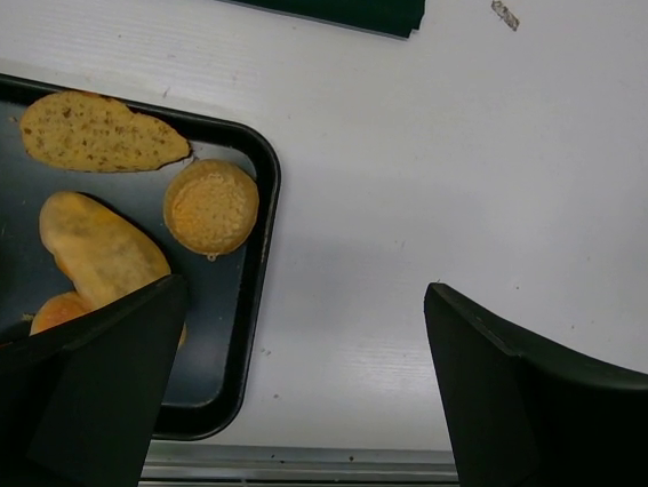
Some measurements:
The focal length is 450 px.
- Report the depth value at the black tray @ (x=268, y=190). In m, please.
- 0.329m.
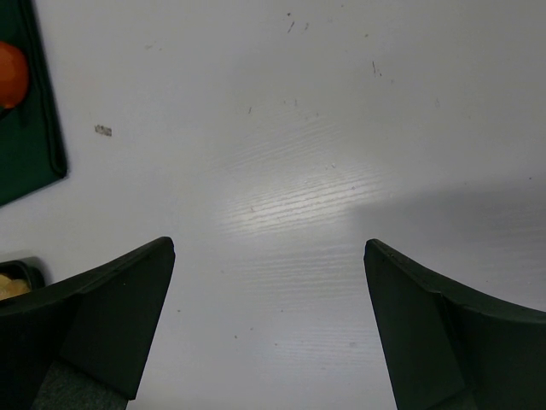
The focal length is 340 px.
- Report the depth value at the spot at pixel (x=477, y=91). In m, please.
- 0.234m.
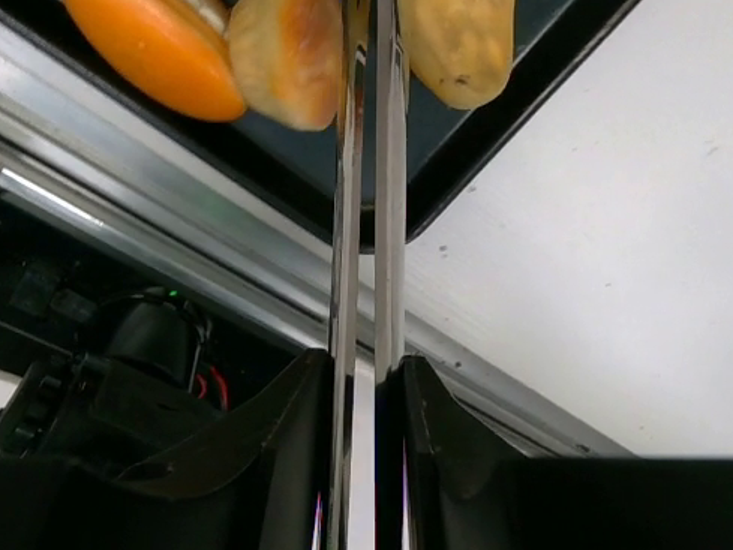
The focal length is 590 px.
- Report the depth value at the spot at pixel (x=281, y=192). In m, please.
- 0.293m.
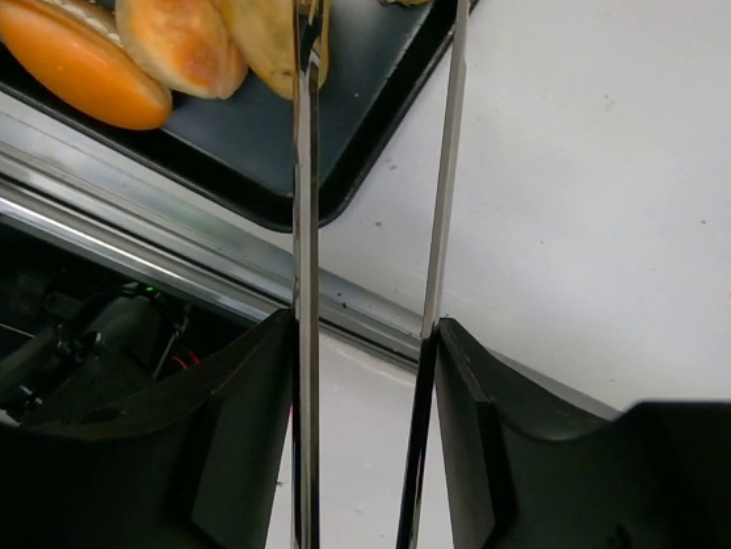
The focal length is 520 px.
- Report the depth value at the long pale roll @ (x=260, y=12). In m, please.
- 0.225m.
